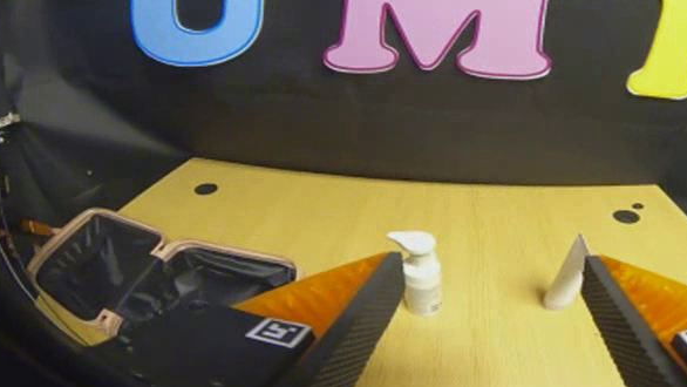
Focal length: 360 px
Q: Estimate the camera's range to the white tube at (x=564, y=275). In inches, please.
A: 14.5 inches
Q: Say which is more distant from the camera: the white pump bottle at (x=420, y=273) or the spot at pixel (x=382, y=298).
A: the white pump bottle at (x=420, y=273)
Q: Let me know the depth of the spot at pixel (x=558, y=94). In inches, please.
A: 19.9 inches
